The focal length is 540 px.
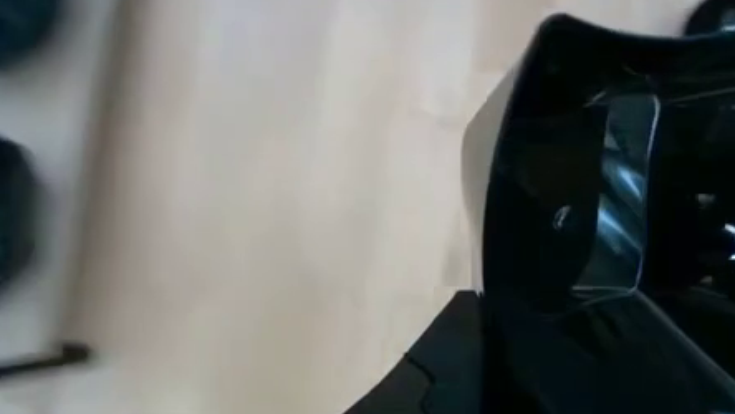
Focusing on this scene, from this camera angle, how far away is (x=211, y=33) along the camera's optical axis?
14.29 inches

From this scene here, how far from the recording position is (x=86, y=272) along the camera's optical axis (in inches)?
13.85

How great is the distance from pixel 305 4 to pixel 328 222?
5.69 inches

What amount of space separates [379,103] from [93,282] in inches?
8.37

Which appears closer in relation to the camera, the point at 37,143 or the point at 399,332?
the point at 399,332

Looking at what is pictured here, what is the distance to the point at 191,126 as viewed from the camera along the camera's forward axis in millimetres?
356

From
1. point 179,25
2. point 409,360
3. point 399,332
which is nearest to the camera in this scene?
point 409,360

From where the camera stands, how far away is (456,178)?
1.073 ft

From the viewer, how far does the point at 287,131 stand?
0.346m

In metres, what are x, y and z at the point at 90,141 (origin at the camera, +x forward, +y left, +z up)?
(0.366, 0.180, 0.042)

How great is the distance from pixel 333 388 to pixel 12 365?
20.4 centimetres

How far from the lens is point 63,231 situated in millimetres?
357

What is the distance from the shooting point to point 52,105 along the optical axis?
372 millimetres

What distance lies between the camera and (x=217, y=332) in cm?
33.5

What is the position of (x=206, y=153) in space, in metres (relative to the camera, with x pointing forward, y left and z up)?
(0.352, 0.102, 0.034)
